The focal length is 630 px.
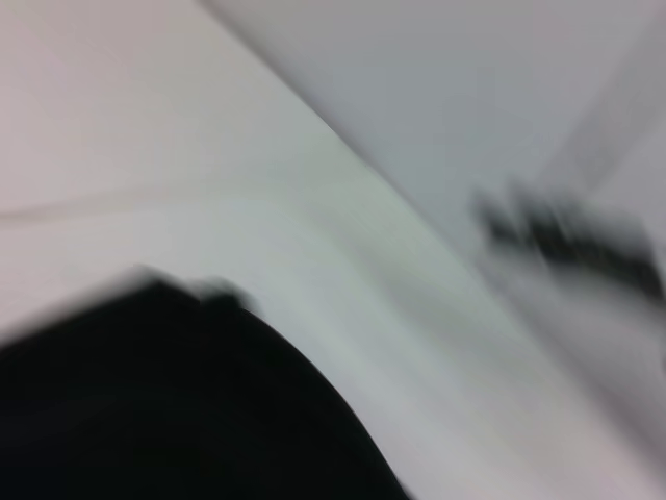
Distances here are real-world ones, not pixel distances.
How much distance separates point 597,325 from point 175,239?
49.3 cm

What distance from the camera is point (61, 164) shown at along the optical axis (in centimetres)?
45.3

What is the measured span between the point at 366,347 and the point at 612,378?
34.6 cm

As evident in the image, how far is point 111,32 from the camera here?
2.096 feet

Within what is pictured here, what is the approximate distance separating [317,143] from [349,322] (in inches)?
11.84

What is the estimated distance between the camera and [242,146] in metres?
0.646

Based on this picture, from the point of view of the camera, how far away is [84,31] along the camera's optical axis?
0.607 meters

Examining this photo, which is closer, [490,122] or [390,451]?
[390,451]

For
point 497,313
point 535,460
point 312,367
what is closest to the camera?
point 312,367

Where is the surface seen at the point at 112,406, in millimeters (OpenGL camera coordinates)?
(-112, -80, -335)

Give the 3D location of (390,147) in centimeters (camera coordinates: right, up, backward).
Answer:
(8.2, 13.4, -79.9)

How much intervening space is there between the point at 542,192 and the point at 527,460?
29.4cm

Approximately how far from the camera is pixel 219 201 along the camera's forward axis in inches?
21.58

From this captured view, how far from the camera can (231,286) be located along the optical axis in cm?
47.9

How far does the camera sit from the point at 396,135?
79.1 centimetres

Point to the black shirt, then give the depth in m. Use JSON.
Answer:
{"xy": [157, 406], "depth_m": 0.353}

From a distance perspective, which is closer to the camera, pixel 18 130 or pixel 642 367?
pixel 18 130

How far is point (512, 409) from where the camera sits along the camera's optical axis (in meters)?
0.637
